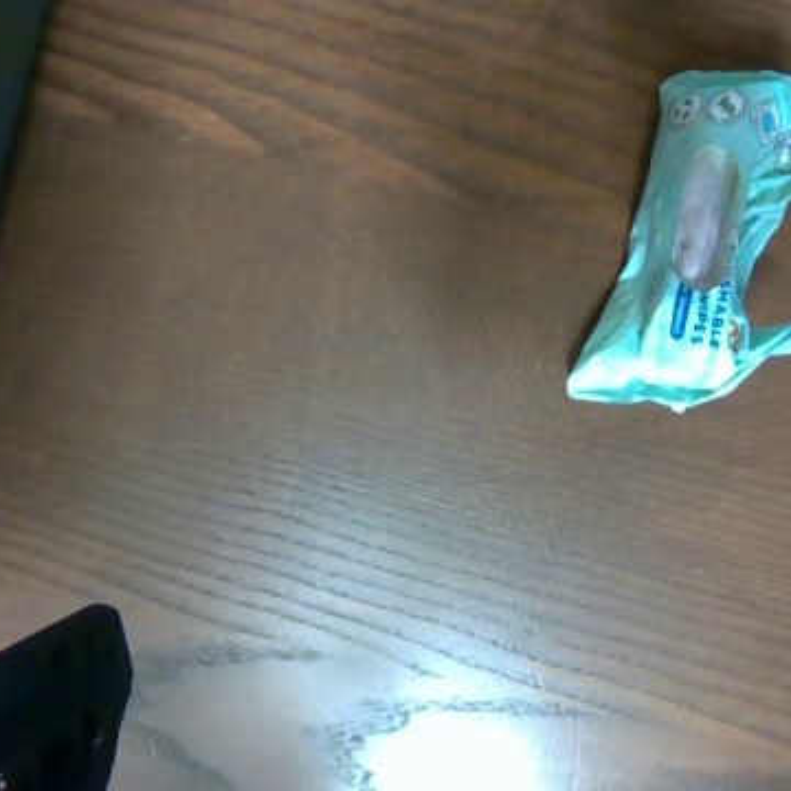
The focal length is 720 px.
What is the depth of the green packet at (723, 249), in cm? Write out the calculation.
Physical size ≈ 11.0 cm
Edges: (673, 406), (779, 76)
Apparent size = √((779 - 673)² + (406 - 76)²) = 347 px
Depth = focal length · physical size / apparent size = 720 · 11.0 / 347 = 22.8 cm
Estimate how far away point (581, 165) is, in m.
0.266
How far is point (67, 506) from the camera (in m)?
0.274
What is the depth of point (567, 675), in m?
0.275
